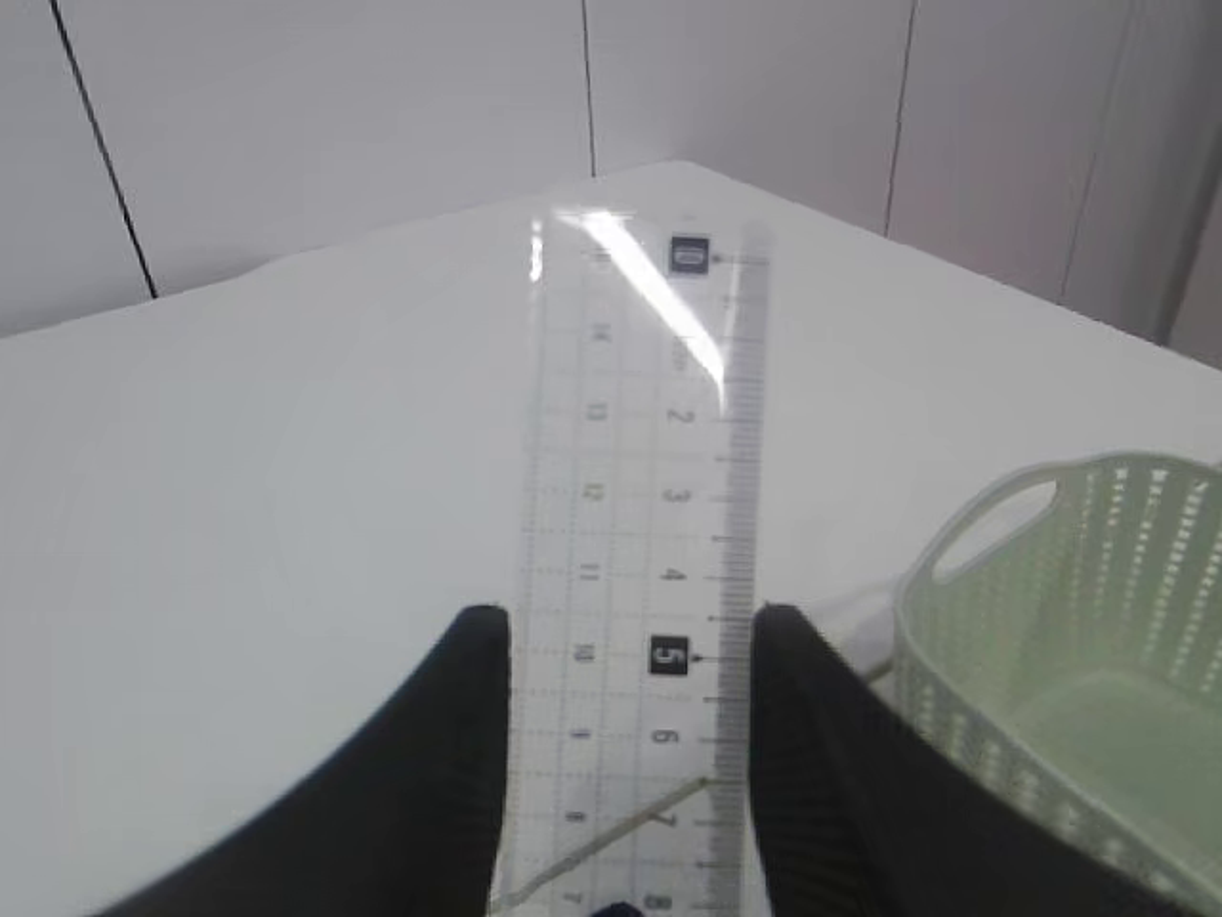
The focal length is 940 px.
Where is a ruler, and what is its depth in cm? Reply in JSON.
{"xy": [625, 810], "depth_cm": 12.0}
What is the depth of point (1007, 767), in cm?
23.9
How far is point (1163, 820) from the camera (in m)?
0.309
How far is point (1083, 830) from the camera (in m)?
0.224
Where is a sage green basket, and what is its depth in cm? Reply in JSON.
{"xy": [1058, 660], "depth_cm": 35.8}
